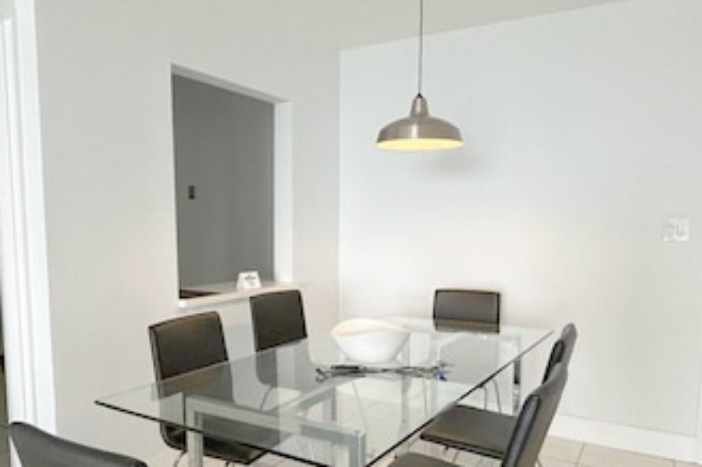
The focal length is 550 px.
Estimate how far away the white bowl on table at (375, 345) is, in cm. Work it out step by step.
Edges: (331, 333), (407, 341)
True size ≈ 30.3 cm
Size in the image = √((407 - 331)² + (341 - 333)²) = 76 px
Depth = focal length · true size / size in the image = 550 · 30.3 / 76 = 219.3 cm
